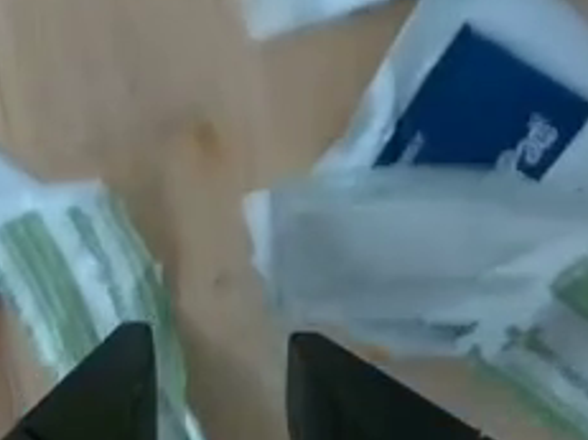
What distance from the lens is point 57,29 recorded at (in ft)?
0.357

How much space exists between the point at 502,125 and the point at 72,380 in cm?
6.1

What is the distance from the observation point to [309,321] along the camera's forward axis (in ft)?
0.383

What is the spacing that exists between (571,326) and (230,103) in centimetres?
5.3

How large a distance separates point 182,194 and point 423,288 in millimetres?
34

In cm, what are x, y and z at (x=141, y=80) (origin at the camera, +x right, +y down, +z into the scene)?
(-2.1, -1.9, 11.0)

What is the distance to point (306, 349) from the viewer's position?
0.102m

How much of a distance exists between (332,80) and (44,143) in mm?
41

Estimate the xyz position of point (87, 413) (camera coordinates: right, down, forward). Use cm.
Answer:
(-2.0, 1.9, 7.7)

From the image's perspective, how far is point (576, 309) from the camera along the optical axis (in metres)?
0.112

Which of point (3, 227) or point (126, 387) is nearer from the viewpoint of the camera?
point (126, 387)

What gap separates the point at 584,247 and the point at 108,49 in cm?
6.6

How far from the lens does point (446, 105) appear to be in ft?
0.356

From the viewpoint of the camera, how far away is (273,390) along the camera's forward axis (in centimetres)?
12.0

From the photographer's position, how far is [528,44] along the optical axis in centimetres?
10.6

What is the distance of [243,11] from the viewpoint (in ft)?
0.353

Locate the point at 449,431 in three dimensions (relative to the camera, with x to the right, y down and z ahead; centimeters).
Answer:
(1.4, 2.0, 8.0)

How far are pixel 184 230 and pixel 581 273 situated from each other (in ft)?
0.168

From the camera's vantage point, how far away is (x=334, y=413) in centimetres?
8.7

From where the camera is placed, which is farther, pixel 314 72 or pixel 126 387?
pixel 314 72

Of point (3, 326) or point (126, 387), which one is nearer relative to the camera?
point (126, 387)
